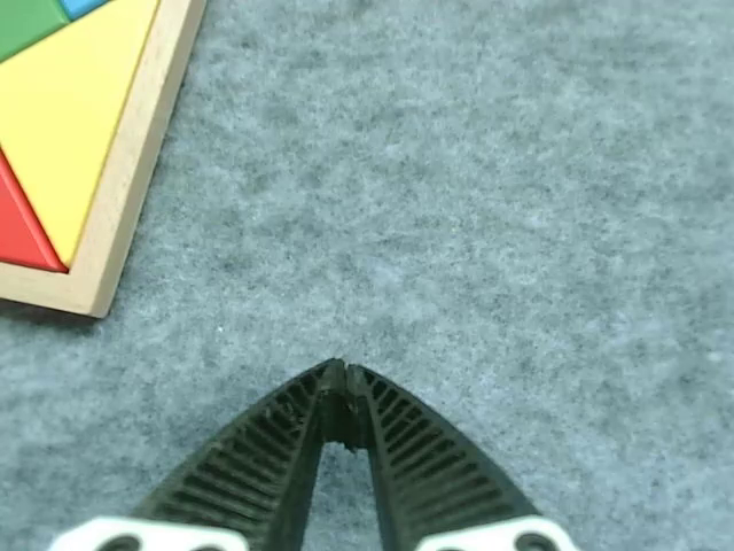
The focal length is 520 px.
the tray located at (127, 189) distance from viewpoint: 0.15 m
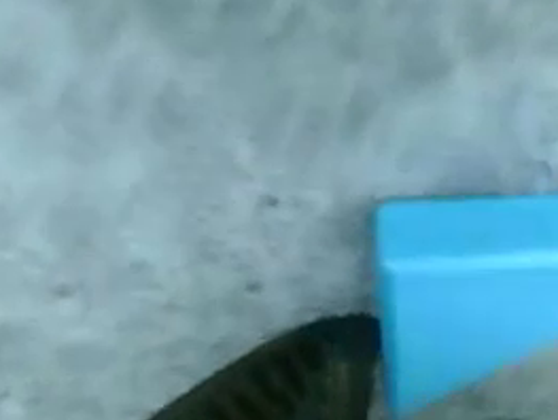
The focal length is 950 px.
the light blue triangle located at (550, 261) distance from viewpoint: 0.09 m
